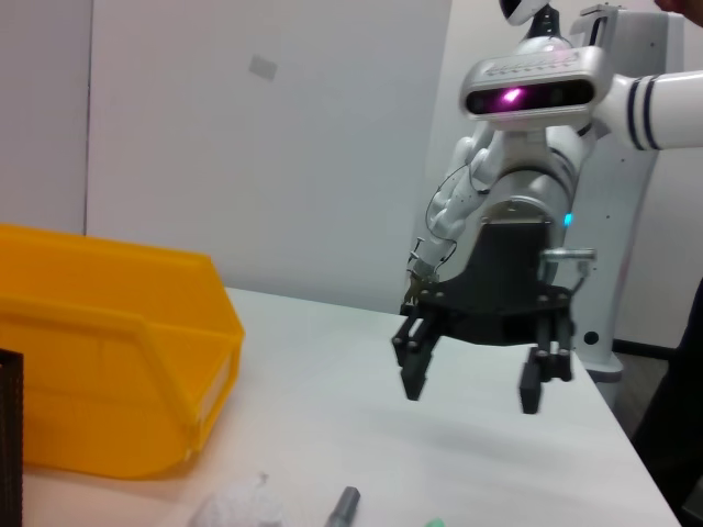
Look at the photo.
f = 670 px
How far back from the lens is the point at (x=108, y=350)? Use mm. Tell me briefly.
396 millimeters or so.
I need to know if the point at (x=121, y=119) is closer than 2000 millimeters to the camera.
Yep.
What distance is the point at (x=667, y=172) from the camera at? Use mm. Tell me briefly.
Approximately 2797 millimeters.
Say the depth of the point at (x=457, y=484). Use mm. Tell me briefly.
Estimated at 480 millimeters.
